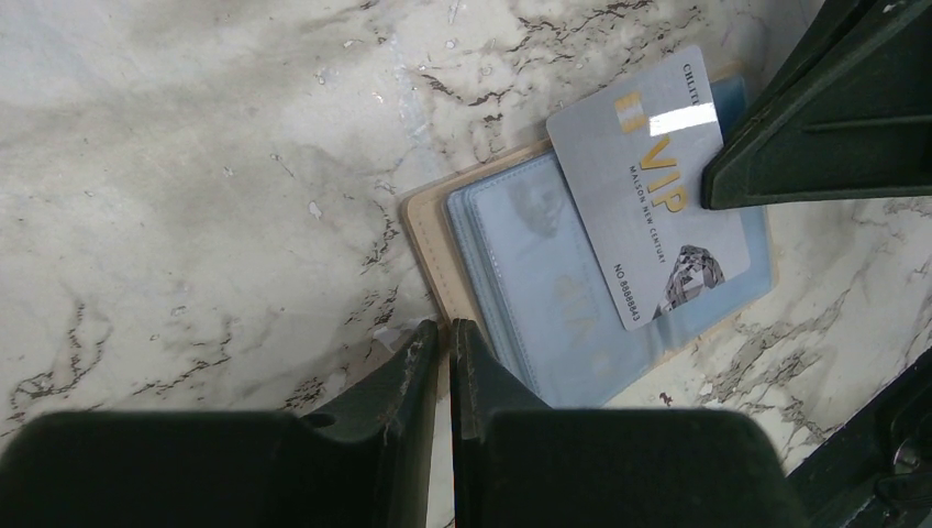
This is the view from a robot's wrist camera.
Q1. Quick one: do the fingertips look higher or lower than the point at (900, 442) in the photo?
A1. higher

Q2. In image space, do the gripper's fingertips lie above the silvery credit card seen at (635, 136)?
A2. no

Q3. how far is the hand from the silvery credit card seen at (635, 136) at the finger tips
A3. 88 mm

